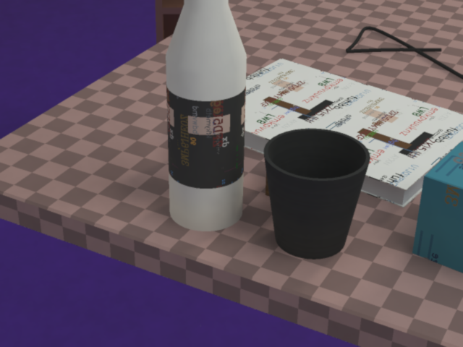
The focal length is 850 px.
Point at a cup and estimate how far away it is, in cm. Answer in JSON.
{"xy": [312, 202], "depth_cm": 61.0}
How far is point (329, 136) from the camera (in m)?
0.661
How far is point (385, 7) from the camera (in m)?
1.129
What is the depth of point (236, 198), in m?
0.676
